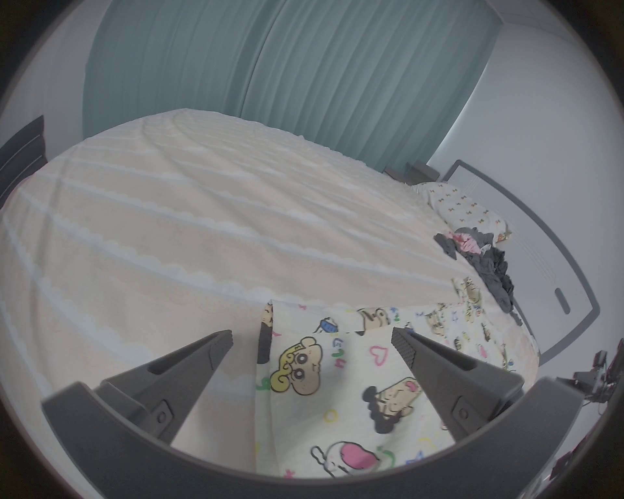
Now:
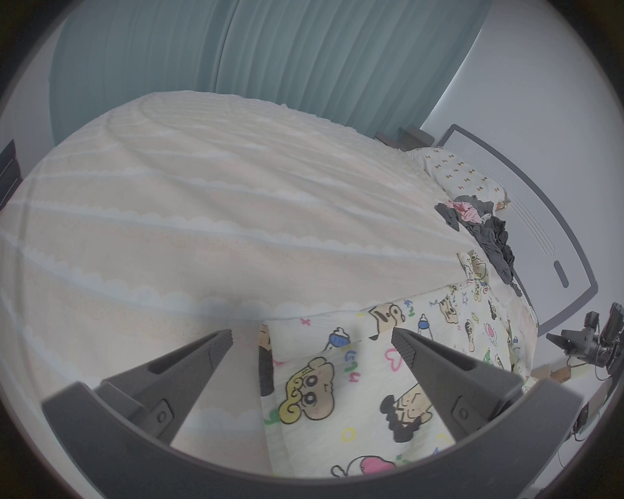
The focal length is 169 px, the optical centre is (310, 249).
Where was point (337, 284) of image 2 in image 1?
[332, 286]
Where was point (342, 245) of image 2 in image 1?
[339, 258]
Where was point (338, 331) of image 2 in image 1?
[328, 320]
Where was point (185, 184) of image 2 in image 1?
[215, 194]
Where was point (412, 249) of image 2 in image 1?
[404, 269]
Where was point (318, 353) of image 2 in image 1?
[310, 333]
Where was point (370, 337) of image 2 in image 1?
[357, 332]
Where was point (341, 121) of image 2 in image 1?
[352, 155]
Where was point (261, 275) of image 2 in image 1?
[270, 270]
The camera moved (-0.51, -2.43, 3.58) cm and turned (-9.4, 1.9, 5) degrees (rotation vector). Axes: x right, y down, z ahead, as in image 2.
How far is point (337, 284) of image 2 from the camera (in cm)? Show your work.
In image 1: (332, 286)
Lens distortion: small
Without the rotation = (332, 286) rotated by (9.4, -1.9, -5) degrees = (328, 256)
Parallax in y = 256 - 284 = -28 px
Pixels from centre = 256 - 249 = 7 px
Depth = (focal length * move down - pixels from centre * move ahead) / parallax = (169 * (-2.43) - 7 * 3.58) / (-28) = (-410.67 - 25.06) / (-28) = -435.73 / (-28) = 15.6 cm
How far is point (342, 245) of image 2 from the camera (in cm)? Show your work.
In image 1: (339, 258)
Lens distortion: small
Without the rotation = (339, 258) rotated by (9.4, -1.9, -5) degrees = (333, 228)
Parallax in y = 228 - 245 = -17 px
Pixels from centre = 228 - 249 = -21 px
Depth = (focal length * move down - pixels from centre * move ahead) / parallax = (169 * (-2.43) - (-21) * 3.58) / (-17) = (-410.67 - (-75.18)) / (-17) = -335.49 / (-17) = 19.7 cm
